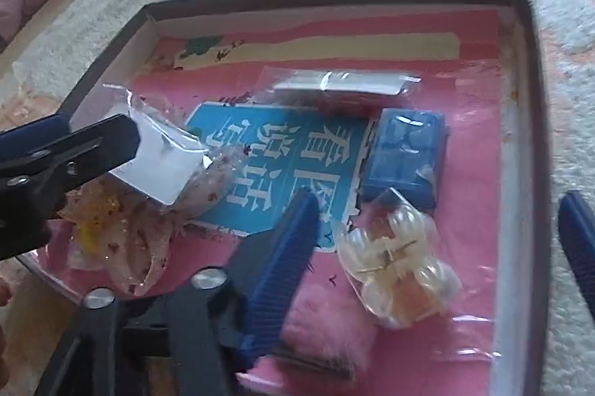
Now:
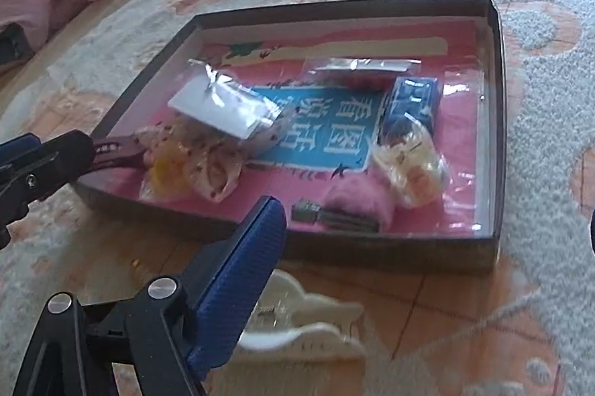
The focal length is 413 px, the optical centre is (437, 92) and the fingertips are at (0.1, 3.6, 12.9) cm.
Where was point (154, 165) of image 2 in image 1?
[79, 222]
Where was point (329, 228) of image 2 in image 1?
[279, 372]
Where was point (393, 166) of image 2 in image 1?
[372, 276]
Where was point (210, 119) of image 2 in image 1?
[128, 174]
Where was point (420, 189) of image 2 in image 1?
[414, 305]
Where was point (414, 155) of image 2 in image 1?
[403, 261]
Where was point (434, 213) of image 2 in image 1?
[434, 333]
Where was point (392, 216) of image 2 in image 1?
[369, 355]
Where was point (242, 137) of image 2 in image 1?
[166, 203]
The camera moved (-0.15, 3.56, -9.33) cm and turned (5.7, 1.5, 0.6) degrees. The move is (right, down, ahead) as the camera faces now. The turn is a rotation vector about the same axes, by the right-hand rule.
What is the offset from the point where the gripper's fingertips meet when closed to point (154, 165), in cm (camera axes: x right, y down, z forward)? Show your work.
Match in image 1: (79, 222)
Lens distortion: too large to triangulate
Depth by eye ≈ 23.8 cm
Right of the camera ≈ -20.0 cm
Down from the camera ≈ 5.2 cm
From the fingertips = (right, down, depth) − fingertips = (-20.0, 5.2, 23.8) − (0.1, 3.6, 12.9) = (-20.1, 1.6, 10.9) cm
Would closing now pinch that exact spot? no
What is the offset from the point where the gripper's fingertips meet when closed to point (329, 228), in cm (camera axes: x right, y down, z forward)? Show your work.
Match in image 1: (279, 372)
Lens distortion: too large to triangulate
Depth by eye ≈ 18.9 cm
Right of the camera ≈ -5.3 cm
Down from the camera ≈ 6.6 cm
From the fingertips = (right, down, depth) − fingertips = (-5.3, 6.6, 18.9) − (0.1, 3.6, 12.9) = (-5.4, 3.0, 6.0) cm
Would closing now pinch that exact spot? no
